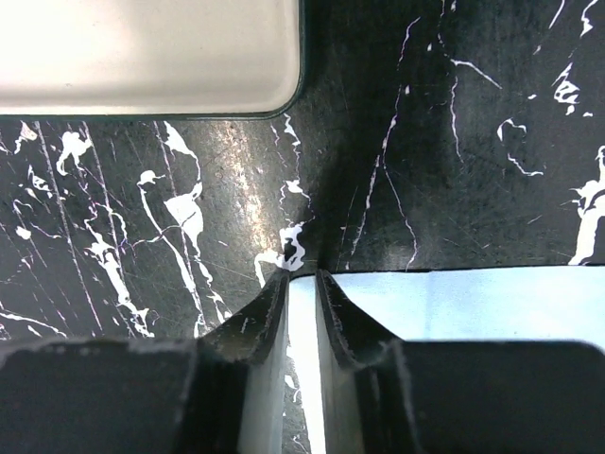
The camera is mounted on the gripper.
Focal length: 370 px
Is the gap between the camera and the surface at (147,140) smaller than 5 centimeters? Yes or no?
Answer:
No
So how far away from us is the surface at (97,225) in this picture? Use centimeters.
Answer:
15.5 centimeters
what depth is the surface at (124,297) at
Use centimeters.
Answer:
17.3 centimeters
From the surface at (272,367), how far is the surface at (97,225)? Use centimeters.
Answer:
11.2 centimeters
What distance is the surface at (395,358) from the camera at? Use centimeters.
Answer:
3.7 centimeters
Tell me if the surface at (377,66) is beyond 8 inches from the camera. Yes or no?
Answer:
No
